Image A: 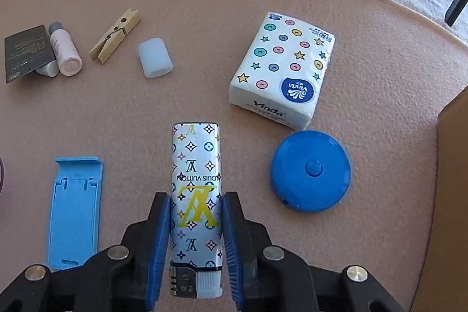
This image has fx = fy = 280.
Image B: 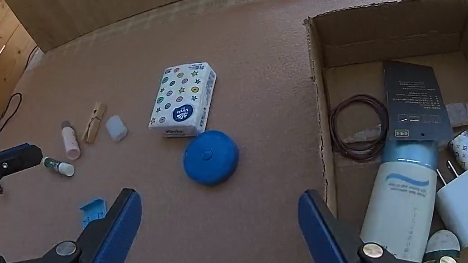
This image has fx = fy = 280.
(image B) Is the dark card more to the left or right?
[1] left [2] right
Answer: 2
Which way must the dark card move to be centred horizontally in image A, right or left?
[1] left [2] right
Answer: 2
